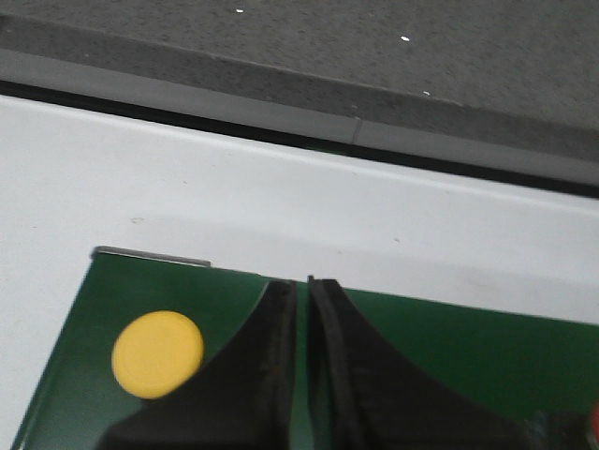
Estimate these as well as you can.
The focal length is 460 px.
**Distance of the spot at pixel (247, 340) from the lens? Reply in plain English.**
Estimated at 8.5cm.

**Does the spot at pixel (502, 406) lie beyond 20cm of the camera? Return a boolean.**
True

**How far does the spot at pixel (124, 408) lie from the point of view of this shot? Reply in plain English.**
Depth: 25.0cm.

**Find the distance between the spot at pixel (288, 182) and the camera. Reply in plain English.**
About 43.8cm from the camera.

